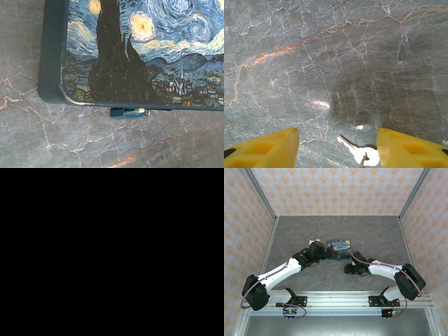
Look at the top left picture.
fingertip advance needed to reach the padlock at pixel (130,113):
12 cm
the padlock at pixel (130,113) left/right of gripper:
right
